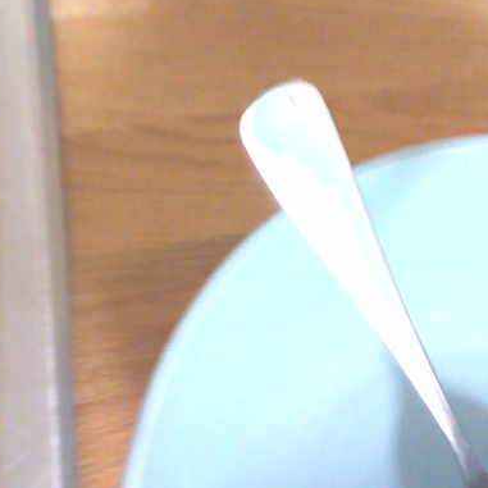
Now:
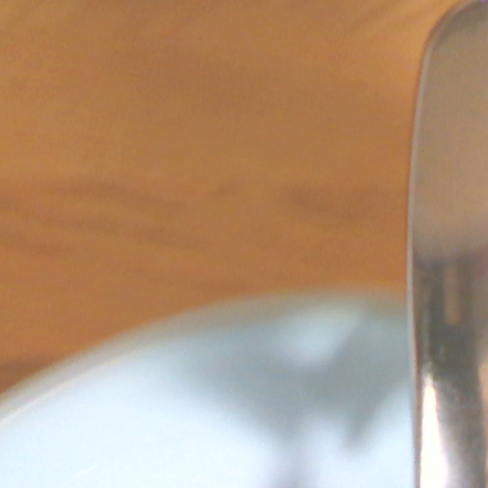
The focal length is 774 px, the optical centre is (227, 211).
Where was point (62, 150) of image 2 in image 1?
[202, 95]
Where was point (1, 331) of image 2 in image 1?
[188, 222]
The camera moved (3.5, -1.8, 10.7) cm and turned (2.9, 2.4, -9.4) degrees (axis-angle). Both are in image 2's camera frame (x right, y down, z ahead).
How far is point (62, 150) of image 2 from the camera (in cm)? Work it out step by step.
In image 1: (202, 95)
Lens distortion: small
Without the rotation = (202, 95) rotated by (-2.9, -2.4, 9.4) degrees = (186, 129)
Parallax in x = 186 - 62 = 124 px
Pixels from centre = 186 - 227 = -41 px
Depth = (focal length * move right - pixels from centre * move ahead) / parallax = (774 * 3.5 - (-41) * 10.7) / 124 = (2709 - (-438.7)) / 124 = 3147.7 / 124 = 25.4 cm
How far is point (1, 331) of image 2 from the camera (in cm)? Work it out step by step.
In image 1: (188, 222)
Lens distortion: small
Without the rotation = (188, 222) rotated by (-2.9, -2.4, 9.4) degrees = (151, 252)
Parallax in x = 151 - 1 = 150 px
Pixels from centre = 151 - 227 = -76 px
Depth = (focal length * move right - pixels from centre * move ahead) / parallax = (774 * 3.5 - (-76) * 10.7) / 150 = (2709 - (-813.2)) / 150 = 3522.2 / 150 = 23.5 cm
